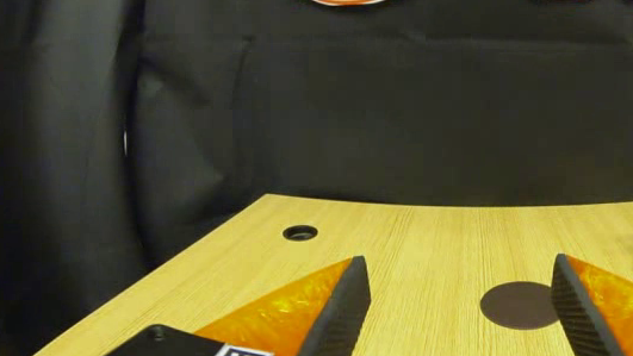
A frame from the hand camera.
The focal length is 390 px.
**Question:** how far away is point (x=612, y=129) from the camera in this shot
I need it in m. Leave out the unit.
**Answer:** 0.491

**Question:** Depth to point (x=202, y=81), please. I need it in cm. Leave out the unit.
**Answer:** 72.2

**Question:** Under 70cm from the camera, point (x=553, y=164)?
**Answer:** Yes

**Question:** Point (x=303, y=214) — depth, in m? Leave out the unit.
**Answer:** 0.723

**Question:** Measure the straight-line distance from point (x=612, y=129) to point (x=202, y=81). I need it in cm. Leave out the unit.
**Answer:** 77.1

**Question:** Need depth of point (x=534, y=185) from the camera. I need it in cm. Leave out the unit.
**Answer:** 58.9

